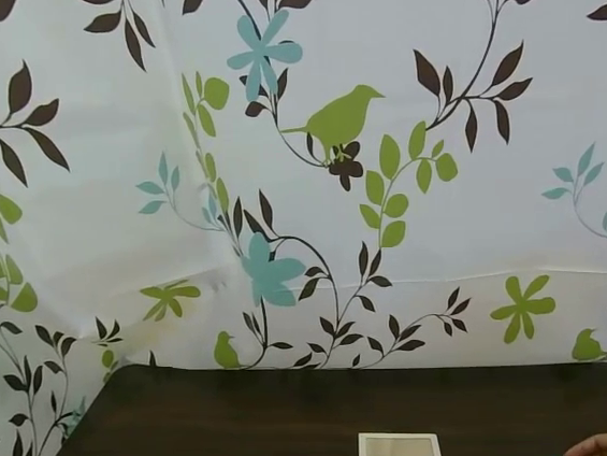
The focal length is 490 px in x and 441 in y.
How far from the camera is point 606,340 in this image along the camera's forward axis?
29.39 inches

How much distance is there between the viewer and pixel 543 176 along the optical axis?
0.604 m

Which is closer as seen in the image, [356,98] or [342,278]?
[356,98]

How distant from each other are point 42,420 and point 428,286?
1.776ft

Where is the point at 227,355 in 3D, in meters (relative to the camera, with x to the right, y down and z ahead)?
(-0.120, 0.226, 0.782)

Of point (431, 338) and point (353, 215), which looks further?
point (431, 338)

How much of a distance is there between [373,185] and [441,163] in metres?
0.086

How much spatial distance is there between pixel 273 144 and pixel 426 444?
491mm

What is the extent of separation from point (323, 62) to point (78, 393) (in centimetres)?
62.1

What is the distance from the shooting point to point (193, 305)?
0.781 metres

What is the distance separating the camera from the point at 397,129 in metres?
0.572

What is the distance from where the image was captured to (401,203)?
24.04 inches

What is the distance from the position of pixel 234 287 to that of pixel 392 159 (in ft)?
1.064

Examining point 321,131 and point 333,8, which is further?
point 321,131

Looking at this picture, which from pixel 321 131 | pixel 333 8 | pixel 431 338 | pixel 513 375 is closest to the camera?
pixel 333 8

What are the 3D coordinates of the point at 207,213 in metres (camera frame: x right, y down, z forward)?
(-0.131, -0.021, 0.690)

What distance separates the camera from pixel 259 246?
62.6 cm

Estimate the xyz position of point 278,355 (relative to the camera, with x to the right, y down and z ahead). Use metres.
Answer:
(-0.037, 0.219, 0.752)

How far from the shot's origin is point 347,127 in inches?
22.45

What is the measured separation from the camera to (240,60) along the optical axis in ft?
1.744

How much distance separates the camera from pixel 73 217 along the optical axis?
583mm

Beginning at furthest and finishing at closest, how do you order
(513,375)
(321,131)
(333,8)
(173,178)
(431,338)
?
(513,375)
(431,338)
(173,178)
(321,131)
(333,8)

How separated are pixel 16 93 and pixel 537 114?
561mm
